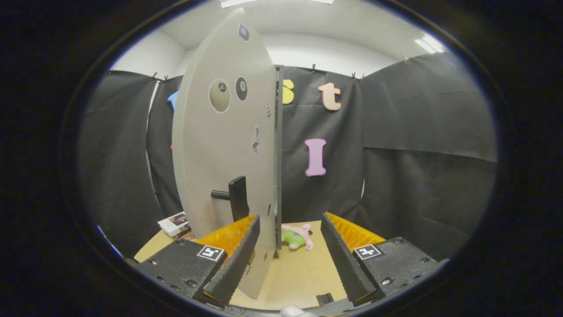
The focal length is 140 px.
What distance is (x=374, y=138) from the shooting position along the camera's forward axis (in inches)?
35.11

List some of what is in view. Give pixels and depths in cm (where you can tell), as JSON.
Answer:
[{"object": "wooden table", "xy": [299, 273]}, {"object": "grey shoe cabinet door", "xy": [224, 145]}, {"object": "small booklet", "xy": [176, 223], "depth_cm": 57.4}]

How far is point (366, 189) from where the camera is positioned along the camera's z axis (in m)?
1.00

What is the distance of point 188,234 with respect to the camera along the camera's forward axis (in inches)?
23.50

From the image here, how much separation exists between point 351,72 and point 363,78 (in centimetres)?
13.2

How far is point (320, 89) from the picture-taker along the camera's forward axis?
37.09 inches

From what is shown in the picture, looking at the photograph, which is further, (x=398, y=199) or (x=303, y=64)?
(x=303, y=64)

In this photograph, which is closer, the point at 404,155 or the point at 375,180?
the point at 404,155

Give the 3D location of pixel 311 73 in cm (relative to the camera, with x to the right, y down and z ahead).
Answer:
(20.0, -83.5, 92.6)

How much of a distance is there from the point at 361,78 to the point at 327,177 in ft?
3.32

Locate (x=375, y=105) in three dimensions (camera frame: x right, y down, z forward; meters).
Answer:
(0.656, -0.493, 0.823)

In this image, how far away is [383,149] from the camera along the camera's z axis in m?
0.82

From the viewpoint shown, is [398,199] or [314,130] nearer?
[398,199]

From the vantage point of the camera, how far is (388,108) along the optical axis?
2.356 ft

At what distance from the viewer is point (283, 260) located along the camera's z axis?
1.817 feet

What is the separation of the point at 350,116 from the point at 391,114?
1.130 feet

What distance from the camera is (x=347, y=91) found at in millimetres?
952

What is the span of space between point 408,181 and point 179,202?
158.3cm
